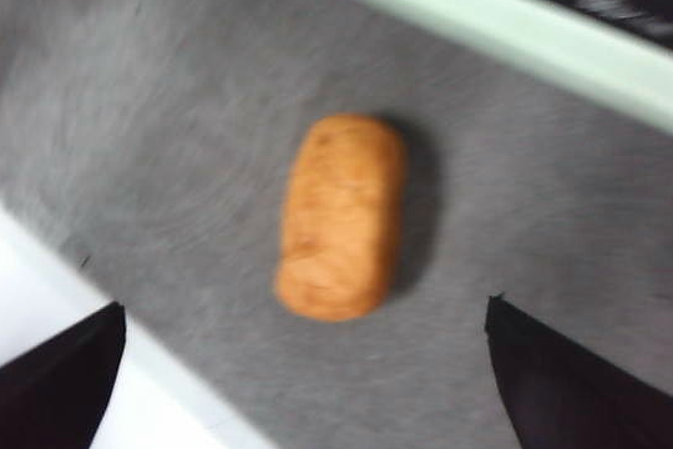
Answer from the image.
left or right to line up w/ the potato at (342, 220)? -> right
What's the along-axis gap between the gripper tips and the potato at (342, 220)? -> ~4.0 inches
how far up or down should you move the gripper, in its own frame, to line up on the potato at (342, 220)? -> 0.9 inches down
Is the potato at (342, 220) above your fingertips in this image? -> yes
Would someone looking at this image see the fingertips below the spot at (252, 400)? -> no
